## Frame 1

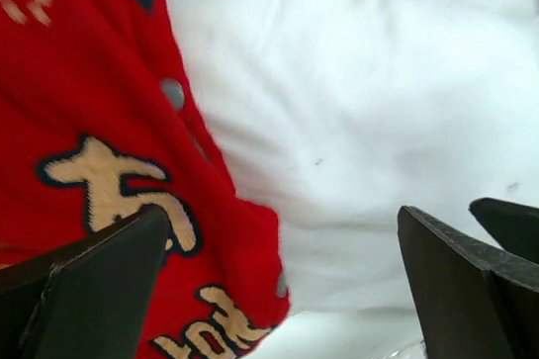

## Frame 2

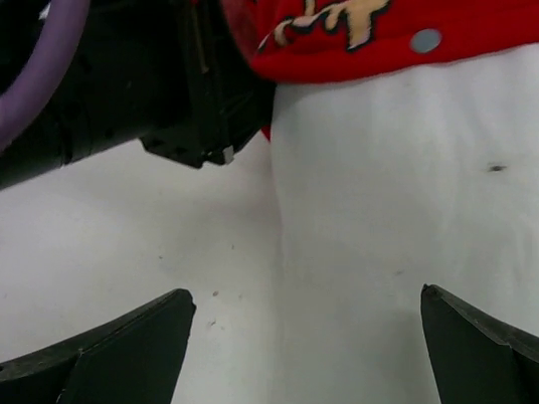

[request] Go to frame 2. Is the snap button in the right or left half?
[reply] Right
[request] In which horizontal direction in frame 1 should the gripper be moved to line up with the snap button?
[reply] Left
